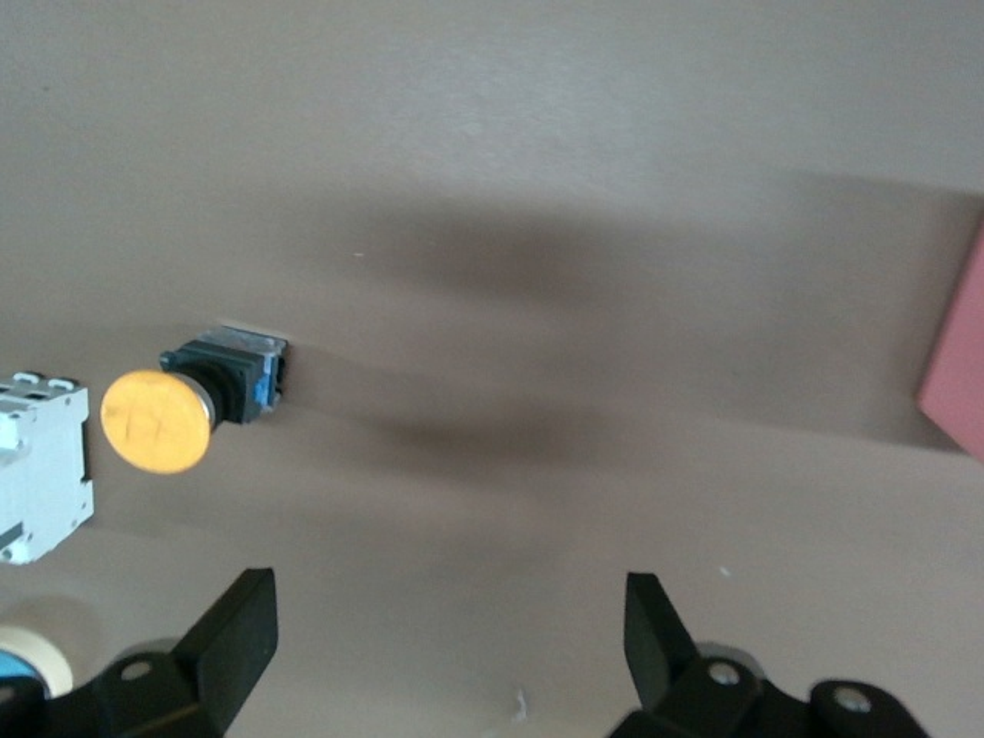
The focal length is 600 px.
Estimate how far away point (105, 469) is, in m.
0.304
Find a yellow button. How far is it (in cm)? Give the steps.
Position in the image: (156, 418)
Endpoints: (102, 422), (209, 422)
Apparent size = 209 - 102 = 107 px
True size: about 3.8 cm
Distance = focal length * true size / apparent size = 600 * 3.8 / 107 = 21.3 cm
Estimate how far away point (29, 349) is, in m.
0.286
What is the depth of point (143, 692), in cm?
10.0
